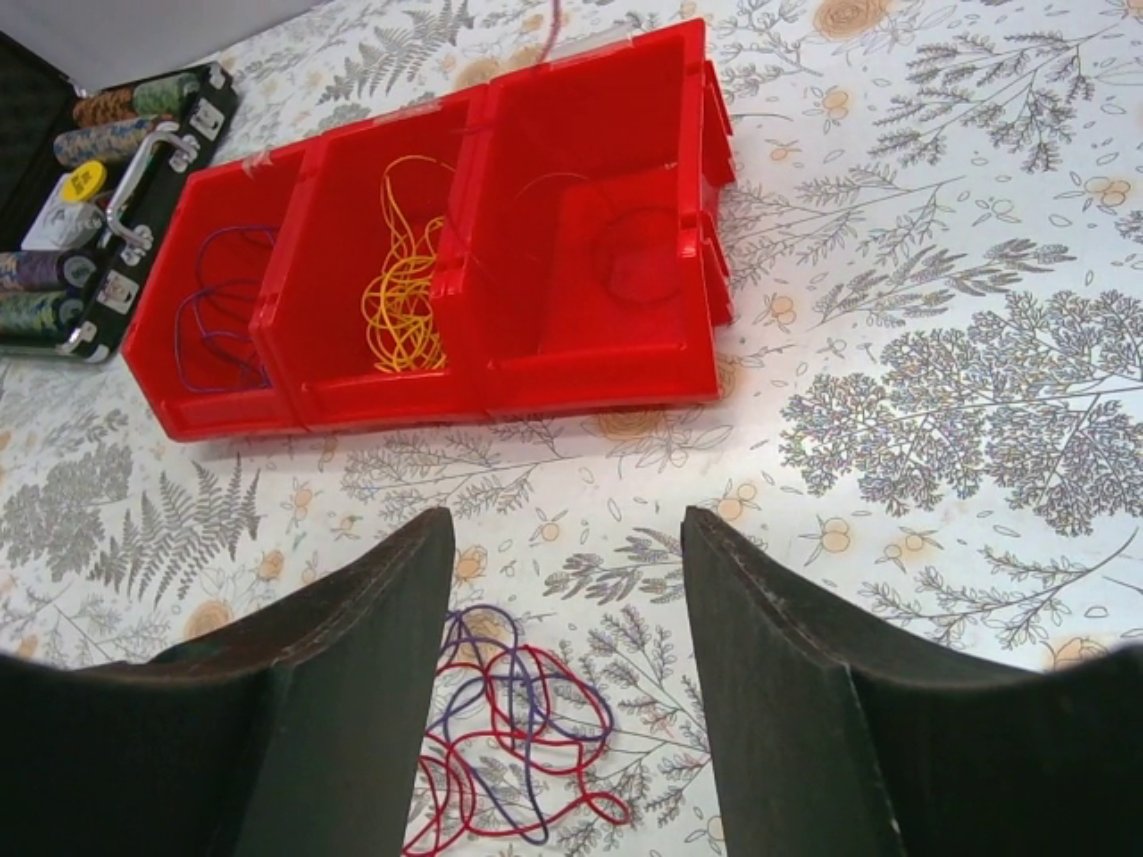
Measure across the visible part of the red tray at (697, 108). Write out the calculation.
Real size ≈ 18.0 cm
Opposite edges: (417, 110), (442, 422)
Size in the image = sqrt((442 - 417)^2 + (422 - 110)^2) = 313 px
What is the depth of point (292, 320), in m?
0.384
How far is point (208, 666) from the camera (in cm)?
6.7
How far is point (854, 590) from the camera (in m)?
0.283
